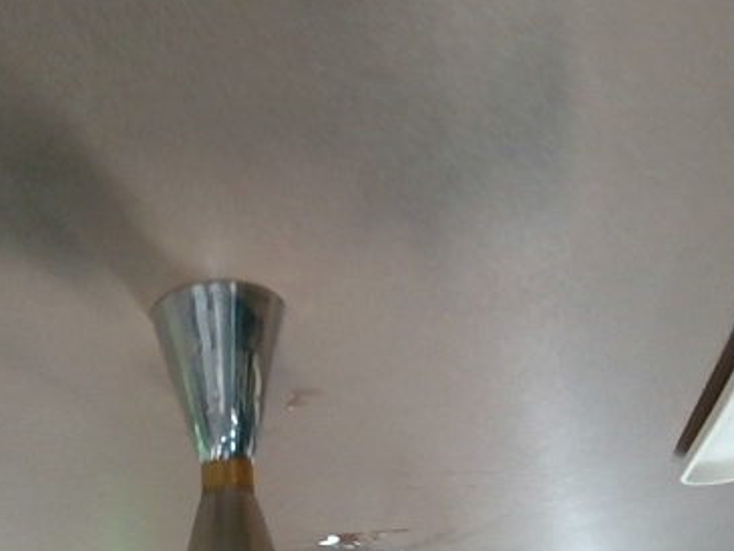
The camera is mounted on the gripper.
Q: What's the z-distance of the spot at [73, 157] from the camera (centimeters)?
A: Estimated at 16.8 cm.
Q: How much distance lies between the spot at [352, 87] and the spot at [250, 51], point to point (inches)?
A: The distance is about 0.9 in.
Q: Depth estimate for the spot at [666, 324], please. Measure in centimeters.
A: Somewhere near 28.7 cm.
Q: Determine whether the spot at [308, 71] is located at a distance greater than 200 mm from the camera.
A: No
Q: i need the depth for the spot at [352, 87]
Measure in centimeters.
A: I'd estimate 16.3 cm.
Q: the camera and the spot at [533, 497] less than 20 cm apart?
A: No
